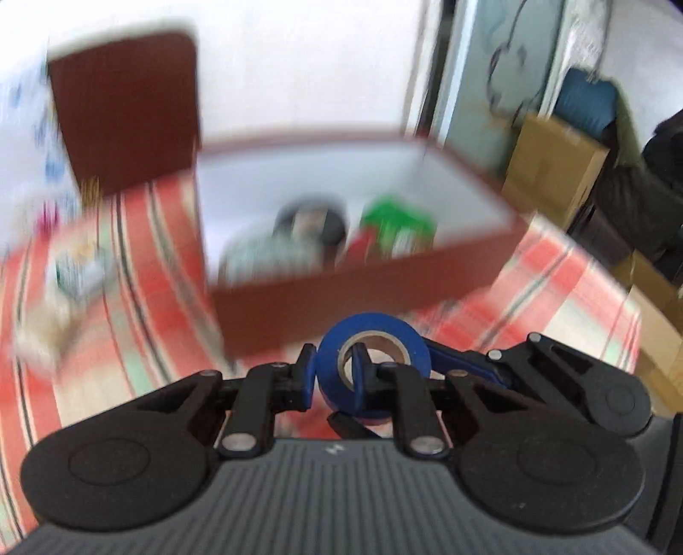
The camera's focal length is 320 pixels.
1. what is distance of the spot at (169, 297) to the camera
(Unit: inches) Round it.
11 in
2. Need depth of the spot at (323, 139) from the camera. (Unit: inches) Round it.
13 in
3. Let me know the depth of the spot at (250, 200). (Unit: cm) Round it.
34 cm
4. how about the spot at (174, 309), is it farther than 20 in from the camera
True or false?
false
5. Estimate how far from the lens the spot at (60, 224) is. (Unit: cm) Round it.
33 cm
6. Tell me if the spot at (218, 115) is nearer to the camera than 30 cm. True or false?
false
